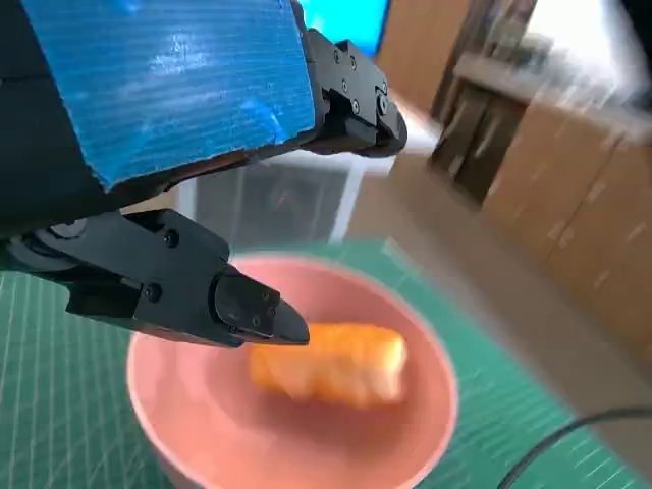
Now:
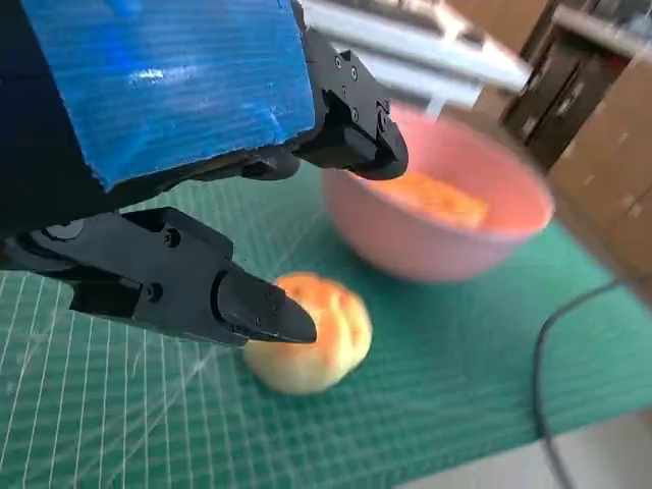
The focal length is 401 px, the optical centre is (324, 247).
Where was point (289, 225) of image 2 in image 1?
[136, 435]
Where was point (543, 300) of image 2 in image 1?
[473, 456]
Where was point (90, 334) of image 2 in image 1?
out of view
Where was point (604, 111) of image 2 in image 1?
[516, 150]
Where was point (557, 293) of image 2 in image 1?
[489, 438]
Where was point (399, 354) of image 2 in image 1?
out of view
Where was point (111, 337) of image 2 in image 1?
out of view
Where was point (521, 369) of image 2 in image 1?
out of view
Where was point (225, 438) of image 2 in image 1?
out of view
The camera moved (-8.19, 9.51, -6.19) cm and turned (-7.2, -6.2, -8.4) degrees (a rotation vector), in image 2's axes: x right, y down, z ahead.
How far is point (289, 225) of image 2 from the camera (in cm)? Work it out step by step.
In image 1: (136, 435)
Lens distortion: small
With the camera's turn undone = (136, 435) rotated by (7.2, 6.2, 8.4) degrees = (174, 347)
Disparity in y = 347 - 225 = 122 px
Pixels from centre = 347 - 247 = 100 px
Depth = (focal length × move down - pixels from centre × move ahead) / disparity = (401 × 9.51 - 100 × (-6.19)) / 122 = (3813.51 - (-619)) / 122 = 4432.51 / 122 = 36.3 cm
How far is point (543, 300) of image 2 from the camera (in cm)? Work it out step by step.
In image 1: (473, 456)
Lens distortion: small
With the camera's turn undone = (473, 456) rotated by (7.2, 6.2, 8.4) degrees = (485, 425)
Disparity in y = 425 - 300 = 125 px
Pixels from centre = 425 - 247 = 178 px
Depth = (focal length × move down - pixels from centre × move ahead) / disparity = (401 × 9.51 - 178 × (-6.19)) / 125 = (3813.51 - (-1101.82)) / 125 = 4915.33 / 125 = 39.3 cm
